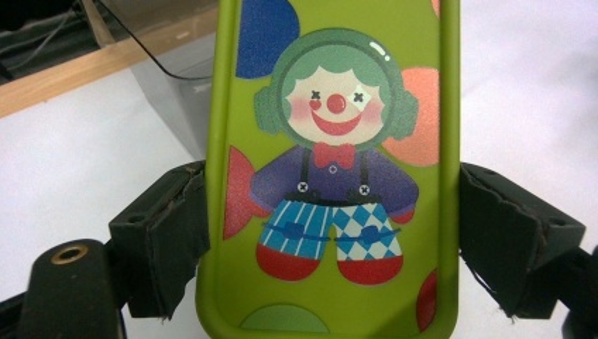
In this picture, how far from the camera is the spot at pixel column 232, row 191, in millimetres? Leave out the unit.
87
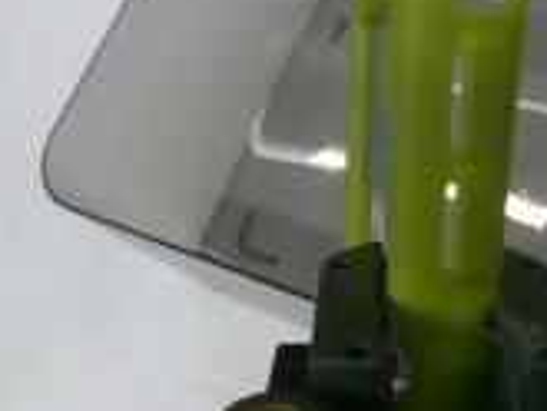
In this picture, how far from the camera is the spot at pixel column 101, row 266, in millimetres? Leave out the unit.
349
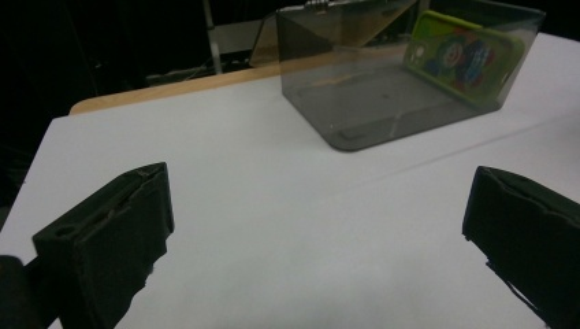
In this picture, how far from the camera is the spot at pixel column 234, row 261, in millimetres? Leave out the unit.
198
